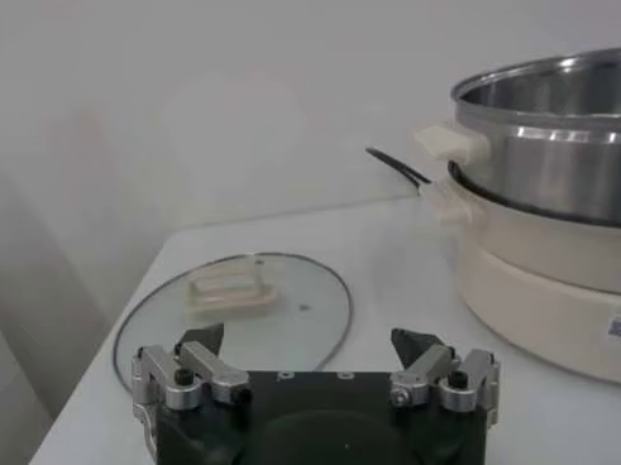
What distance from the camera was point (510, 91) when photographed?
1.511 feet

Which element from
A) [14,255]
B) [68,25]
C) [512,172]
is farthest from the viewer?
[14,255]

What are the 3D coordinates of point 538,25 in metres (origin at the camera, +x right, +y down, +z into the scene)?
(0.322, -0.293, 0.606)

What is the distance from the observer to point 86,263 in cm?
75.8

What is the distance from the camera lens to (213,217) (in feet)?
2.382

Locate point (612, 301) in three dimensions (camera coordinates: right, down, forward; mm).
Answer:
(218, 50, 311)

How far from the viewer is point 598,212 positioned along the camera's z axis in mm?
288

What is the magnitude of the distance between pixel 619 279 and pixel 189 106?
1.891ft

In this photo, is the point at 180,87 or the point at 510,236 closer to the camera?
the point at 510,236

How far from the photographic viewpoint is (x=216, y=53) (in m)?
0.608

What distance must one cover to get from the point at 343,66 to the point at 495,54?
0.728 feet

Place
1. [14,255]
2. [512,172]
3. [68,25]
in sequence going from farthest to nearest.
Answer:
[14,255], [68,25], [512,172]

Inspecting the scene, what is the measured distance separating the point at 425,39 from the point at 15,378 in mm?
852

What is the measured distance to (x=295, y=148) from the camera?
26.63 inches

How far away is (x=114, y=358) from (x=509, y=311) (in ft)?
1.341

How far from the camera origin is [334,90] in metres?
0.637

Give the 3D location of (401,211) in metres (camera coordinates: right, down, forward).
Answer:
(0.144, -0.033, 0.675)

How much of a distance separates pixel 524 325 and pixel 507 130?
0.553 ft

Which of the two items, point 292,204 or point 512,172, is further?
point 292,204

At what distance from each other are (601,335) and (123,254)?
712mm

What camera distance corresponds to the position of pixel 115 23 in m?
0.583

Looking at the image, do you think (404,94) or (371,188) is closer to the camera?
(404,94)

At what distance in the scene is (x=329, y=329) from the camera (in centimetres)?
44.4
